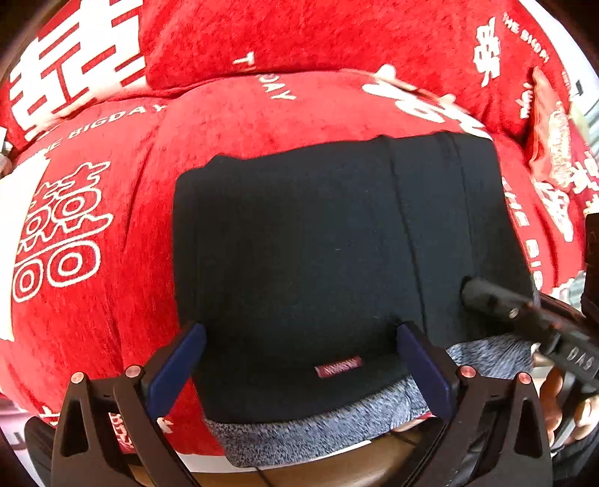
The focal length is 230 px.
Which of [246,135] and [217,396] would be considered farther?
[246,135]

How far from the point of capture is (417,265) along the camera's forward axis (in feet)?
0.394

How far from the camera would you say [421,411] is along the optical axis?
9.5cm

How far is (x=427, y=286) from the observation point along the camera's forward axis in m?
0.118

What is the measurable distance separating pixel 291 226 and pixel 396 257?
0.060 meters

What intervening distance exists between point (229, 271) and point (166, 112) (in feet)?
1.145

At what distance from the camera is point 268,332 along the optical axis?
107 mm

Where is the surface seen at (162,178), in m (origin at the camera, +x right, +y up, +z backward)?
(-0.144, 0.080, -0.201)

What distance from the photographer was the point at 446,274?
0.121 m

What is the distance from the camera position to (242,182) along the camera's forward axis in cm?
13.1

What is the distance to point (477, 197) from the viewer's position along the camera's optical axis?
0.411 ft

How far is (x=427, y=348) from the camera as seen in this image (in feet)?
0.265

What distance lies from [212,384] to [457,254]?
0.163 meters

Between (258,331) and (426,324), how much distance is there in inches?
3.61

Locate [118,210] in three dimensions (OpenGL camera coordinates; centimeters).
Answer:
(-19.5, 4.8, -18.7)

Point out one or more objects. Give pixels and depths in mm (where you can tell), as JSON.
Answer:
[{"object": "black pants", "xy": [300, 255], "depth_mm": 117}, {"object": "red sofa seat", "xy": [112, 262], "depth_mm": 166}, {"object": "red cushion", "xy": [554, 131]}]

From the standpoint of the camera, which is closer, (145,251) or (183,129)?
(145,251)

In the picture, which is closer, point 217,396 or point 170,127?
point 217,396
